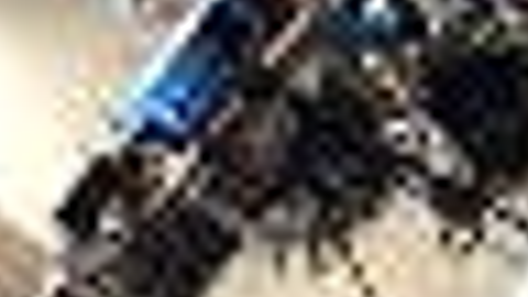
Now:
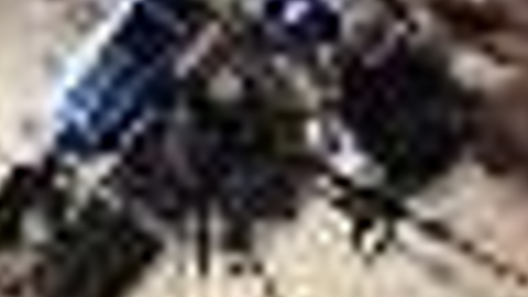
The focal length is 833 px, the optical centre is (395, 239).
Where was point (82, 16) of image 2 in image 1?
[165, 12]
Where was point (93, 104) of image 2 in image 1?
[177, 97]
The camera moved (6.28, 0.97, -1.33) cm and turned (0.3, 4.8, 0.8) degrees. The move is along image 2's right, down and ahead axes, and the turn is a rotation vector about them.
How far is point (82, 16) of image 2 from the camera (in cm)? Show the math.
In image 1: (165, 12)
Lens distortion: too large to triangulate
Depth ≈ 564.0 cm
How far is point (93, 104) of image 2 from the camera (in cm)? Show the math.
In image 1: (177, 97)
Lens distortion: too large to triangulate
Depth ≈ 451.6 cm
